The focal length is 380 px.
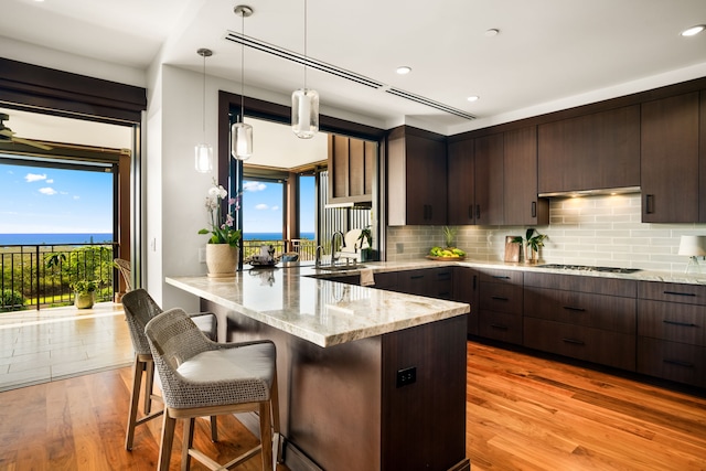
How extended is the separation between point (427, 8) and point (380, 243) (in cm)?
274

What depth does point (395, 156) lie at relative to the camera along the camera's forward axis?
4473 millimetres

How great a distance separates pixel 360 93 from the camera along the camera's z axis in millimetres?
3619

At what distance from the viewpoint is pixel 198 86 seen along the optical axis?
3047 millimetres

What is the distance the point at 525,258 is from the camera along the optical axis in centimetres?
437

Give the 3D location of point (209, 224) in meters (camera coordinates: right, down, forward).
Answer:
(-1.16, -0.09, 3.09)

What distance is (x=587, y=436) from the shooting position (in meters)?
2.27

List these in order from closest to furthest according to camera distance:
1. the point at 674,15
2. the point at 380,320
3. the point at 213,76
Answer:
the point at 380,320, the point at 674,15, the point at 213,76

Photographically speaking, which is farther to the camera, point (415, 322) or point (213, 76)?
point (213, 76)

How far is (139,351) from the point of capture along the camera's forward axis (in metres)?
2.07

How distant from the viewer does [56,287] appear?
20.1 feet

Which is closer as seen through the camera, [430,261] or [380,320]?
[380,320]

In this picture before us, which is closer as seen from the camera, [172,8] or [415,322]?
[415,322]

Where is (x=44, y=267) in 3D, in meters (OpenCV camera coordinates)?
(-4.84, 0.50, 6.00)

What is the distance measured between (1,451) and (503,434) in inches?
111

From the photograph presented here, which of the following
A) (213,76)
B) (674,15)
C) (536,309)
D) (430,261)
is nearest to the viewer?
(674,15)

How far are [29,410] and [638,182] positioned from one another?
503 centimetres

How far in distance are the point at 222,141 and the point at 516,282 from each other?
3087mm

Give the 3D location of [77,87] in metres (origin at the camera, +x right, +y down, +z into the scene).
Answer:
(-2.07, -1.11, 2.87)

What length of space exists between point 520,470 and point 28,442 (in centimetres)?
271

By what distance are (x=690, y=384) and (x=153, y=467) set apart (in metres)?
3.66

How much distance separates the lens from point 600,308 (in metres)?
3.30

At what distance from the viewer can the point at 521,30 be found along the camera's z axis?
8.16 ft
